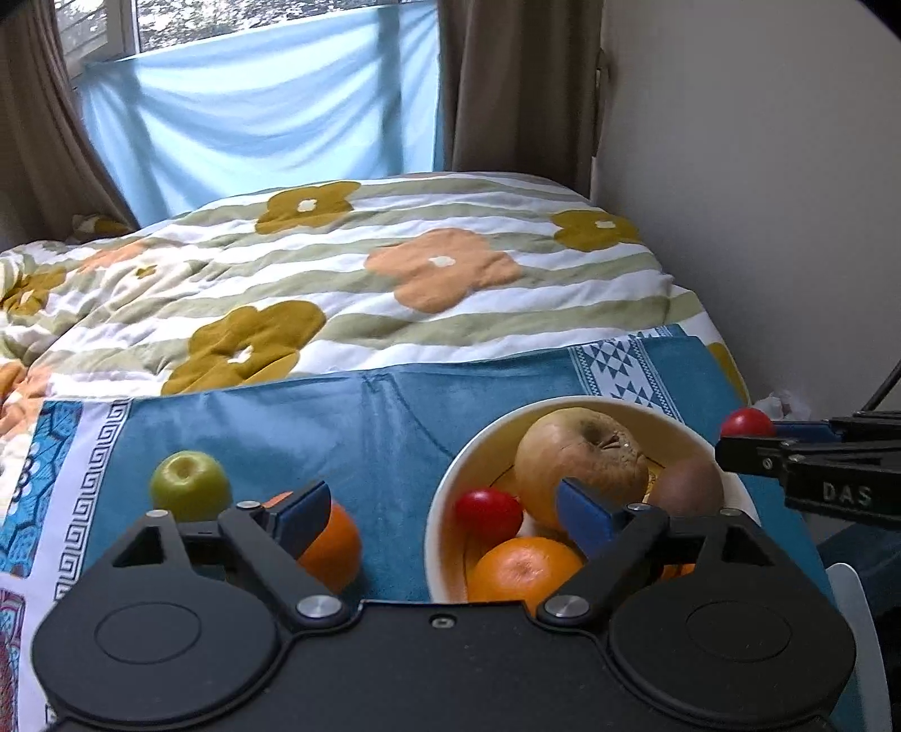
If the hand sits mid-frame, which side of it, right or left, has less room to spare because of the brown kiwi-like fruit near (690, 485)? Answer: Right.
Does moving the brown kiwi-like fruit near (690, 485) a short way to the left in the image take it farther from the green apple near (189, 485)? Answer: No.
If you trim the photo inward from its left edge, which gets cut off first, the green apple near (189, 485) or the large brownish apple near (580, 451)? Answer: The green apple.
